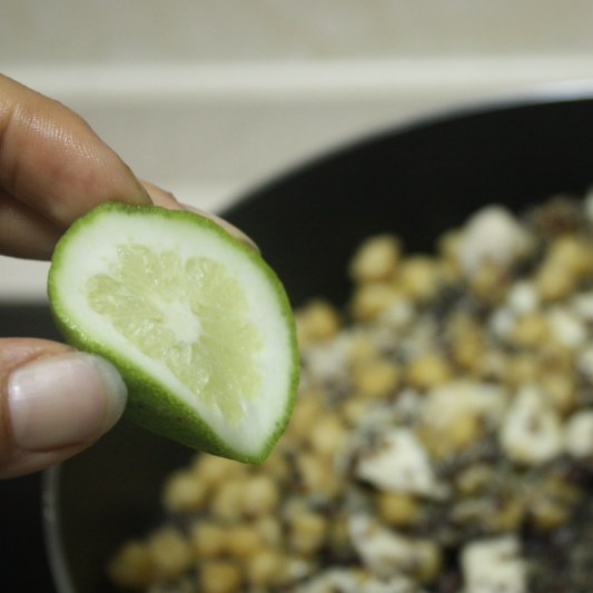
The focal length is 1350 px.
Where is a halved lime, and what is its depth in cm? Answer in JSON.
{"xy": [181, 325], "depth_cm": 16.7}
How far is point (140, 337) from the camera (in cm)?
16.5
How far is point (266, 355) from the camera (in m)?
0.17
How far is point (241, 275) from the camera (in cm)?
17.2
